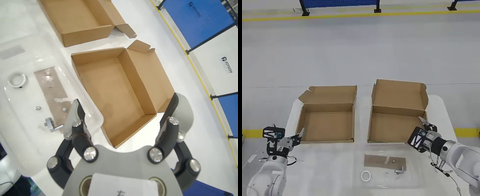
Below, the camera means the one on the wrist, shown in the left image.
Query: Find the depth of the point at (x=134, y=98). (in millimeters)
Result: 410 millimeters
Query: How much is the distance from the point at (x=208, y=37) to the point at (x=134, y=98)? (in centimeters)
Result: 282.4 centimeters
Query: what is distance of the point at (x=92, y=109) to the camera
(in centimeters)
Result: 27.0 centimeters
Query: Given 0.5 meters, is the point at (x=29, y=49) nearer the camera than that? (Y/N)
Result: Y
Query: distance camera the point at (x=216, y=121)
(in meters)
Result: 2.380 meters
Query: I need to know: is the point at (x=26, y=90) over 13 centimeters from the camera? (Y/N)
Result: Y
